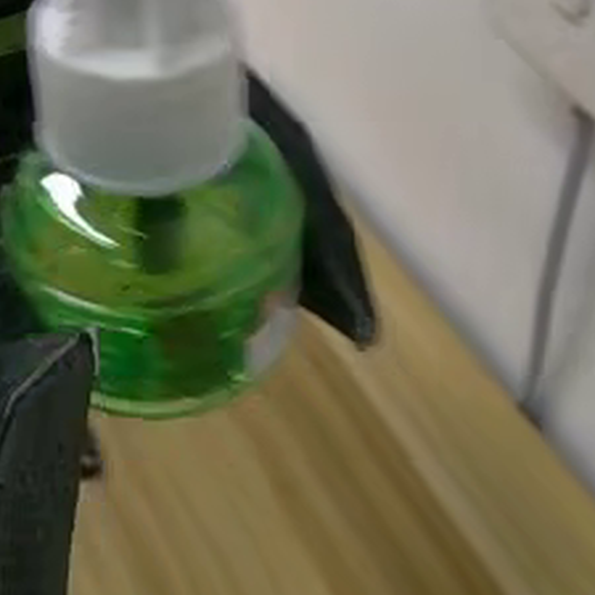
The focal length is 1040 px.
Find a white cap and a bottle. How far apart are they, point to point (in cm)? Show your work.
White cap: pixel (130, 25), depth ≈ 11.3 cm
Bottle: pixel (149, 210), depth ≈ 13.0 cm
Offset in the image plane ≈ 2.0 cm
Depth offset = 13.0 − 11.3 = 1.7 cm
Straight-line distance = √(offset in the image plane² + depth offset²) = √(2.0² + 1.7²) = 2.6 cm
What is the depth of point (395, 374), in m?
0.44
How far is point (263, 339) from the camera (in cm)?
14.3
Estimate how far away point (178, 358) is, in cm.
13.7
